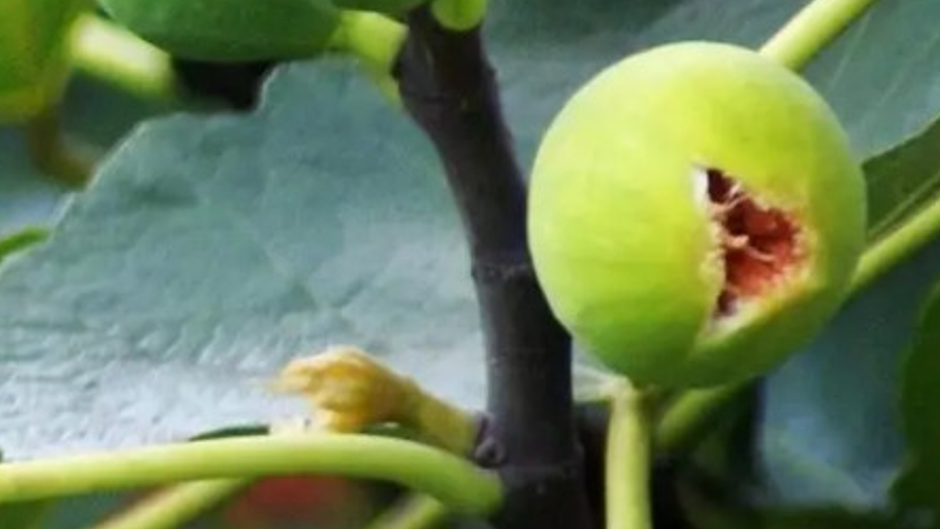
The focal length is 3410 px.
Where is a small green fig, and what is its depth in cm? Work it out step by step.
Pixel: (694, 213)
Endpoints: (631, 379), (758, 56)
Span in the image = √((758 − 631)² + (379 − 56)²) = 347 px
True span ≈ 4.0 cm
Distance = focal length × true span / span in the image = 3410 × 4.0 / 347 = 39.3 cm
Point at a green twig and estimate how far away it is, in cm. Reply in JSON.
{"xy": [164, 472], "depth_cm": 43.6}
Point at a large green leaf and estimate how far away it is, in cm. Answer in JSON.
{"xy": [228, 275], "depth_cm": 52.4}
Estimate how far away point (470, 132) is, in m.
0.44
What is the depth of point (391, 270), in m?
0.54
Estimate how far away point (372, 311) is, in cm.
52.3
